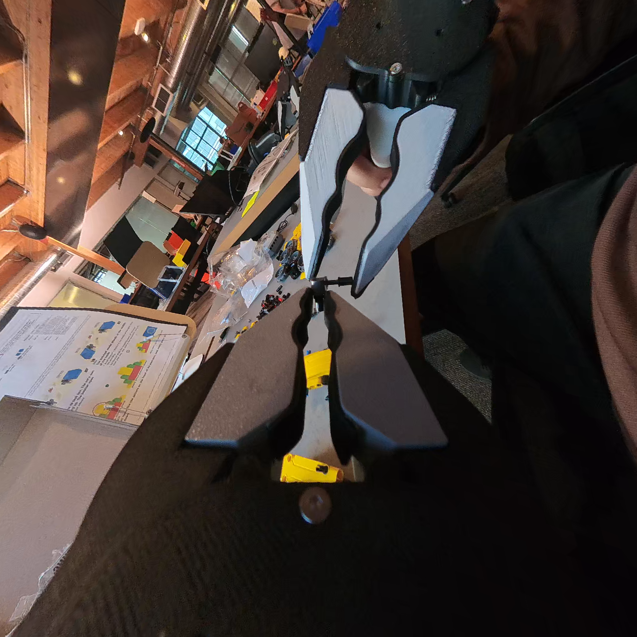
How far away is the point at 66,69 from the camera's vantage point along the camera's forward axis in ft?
11.147

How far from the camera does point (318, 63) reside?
0.476 feet

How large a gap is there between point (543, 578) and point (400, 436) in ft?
0.101

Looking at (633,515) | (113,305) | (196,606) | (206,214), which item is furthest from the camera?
(206,214)

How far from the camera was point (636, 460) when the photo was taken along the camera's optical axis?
0.169m

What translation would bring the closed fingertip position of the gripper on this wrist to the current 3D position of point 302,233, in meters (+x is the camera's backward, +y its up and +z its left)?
(-0.001, 0.034, 0.009)

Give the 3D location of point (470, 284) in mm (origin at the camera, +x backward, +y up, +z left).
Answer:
(-329, 42, -187)

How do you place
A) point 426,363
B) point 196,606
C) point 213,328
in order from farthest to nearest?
point 213,328
point 426,363
point 196,606

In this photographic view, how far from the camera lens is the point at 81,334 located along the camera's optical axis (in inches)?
24.90

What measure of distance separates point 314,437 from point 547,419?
222mm

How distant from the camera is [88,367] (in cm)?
59.0

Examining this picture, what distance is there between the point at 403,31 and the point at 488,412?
874mm

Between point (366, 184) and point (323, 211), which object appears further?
point (366, 184)

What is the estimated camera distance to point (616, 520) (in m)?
0.172

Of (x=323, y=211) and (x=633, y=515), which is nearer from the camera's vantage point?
(x=323, y=211)

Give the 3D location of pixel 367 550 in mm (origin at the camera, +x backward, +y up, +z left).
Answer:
(-44, -38, -8)

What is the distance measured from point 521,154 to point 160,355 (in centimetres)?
95.8

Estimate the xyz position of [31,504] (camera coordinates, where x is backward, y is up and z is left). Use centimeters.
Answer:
(-43.5, -30.2, 46.7)

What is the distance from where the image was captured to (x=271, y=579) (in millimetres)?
41

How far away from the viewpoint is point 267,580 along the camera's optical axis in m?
0.041

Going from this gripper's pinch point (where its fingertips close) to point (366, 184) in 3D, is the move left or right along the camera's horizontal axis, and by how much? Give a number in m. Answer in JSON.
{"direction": "right", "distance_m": 0.037}

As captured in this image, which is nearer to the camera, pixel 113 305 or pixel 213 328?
pixel 213 328

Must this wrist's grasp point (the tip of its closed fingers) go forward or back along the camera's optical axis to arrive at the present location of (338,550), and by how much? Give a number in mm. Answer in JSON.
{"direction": "back", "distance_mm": 108}

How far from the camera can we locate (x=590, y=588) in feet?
0.543

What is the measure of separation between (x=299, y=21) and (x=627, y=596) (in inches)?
140.03

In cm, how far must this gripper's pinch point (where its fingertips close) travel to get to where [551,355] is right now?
24.3

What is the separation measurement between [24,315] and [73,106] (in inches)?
200.83
